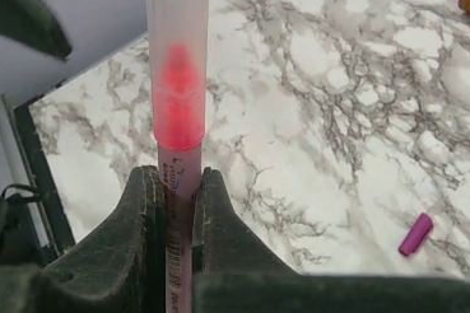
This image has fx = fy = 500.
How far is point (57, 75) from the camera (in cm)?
76.0
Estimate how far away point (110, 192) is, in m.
0.580
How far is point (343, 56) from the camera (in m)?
0.595
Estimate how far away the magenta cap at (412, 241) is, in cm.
45.7
